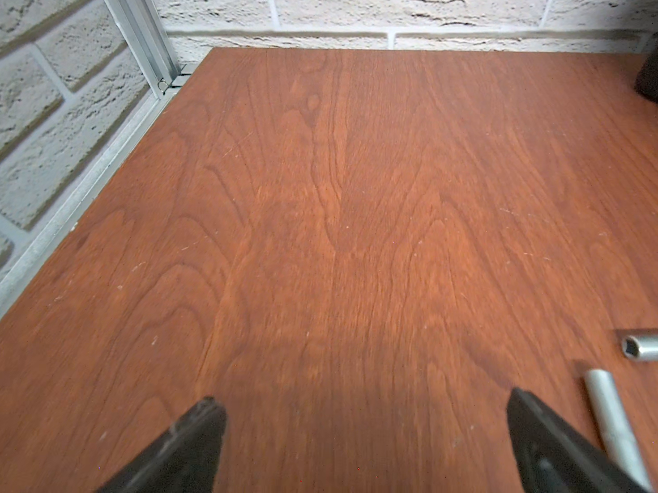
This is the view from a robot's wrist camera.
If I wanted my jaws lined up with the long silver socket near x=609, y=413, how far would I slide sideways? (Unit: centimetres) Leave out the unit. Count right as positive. +10.8
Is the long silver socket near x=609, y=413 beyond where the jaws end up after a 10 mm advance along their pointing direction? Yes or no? Yes
